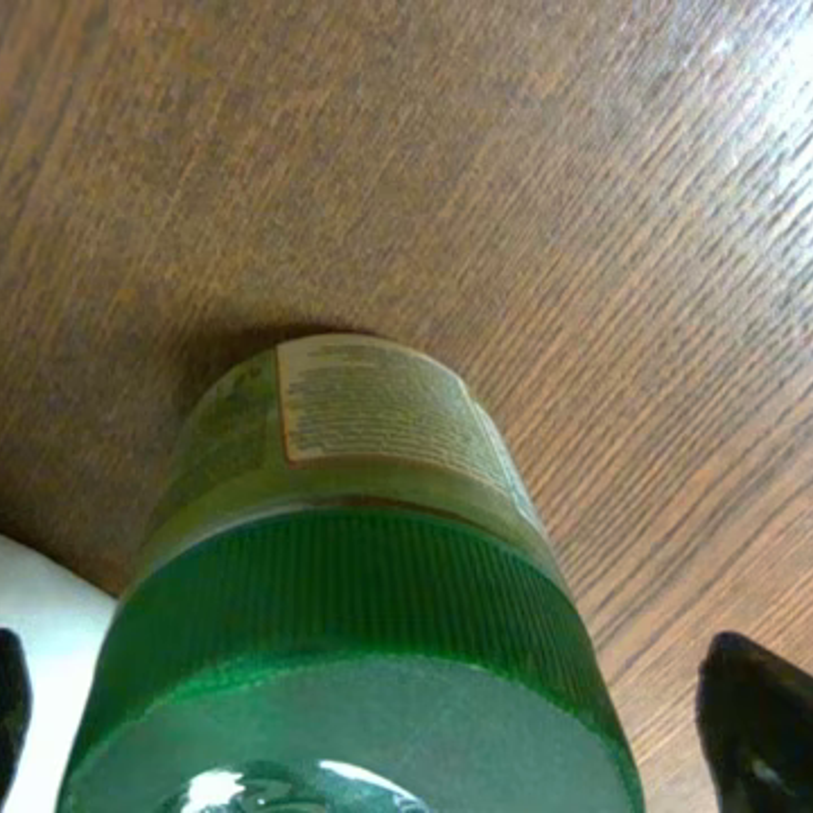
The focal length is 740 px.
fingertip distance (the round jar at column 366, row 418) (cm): 4
